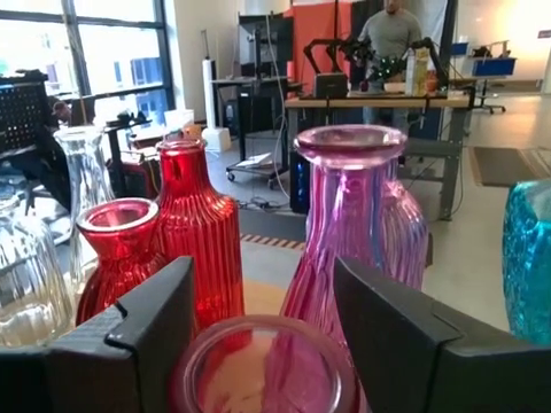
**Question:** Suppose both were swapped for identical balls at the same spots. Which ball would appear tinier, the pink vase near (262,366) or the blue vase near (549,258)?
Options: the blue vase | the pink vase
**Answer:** the blue vase

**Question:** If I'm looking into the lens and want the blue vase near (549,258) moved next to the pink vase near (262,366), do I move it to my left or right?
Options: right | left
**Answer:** right

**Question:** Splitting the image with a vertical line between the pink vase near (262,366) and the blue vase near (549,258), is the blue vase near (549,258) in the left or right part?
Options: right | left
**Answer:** right

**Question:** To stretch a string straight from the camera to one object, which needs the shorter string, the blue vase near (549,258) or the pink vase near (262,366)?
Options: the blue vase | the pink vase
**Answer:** the pink vase

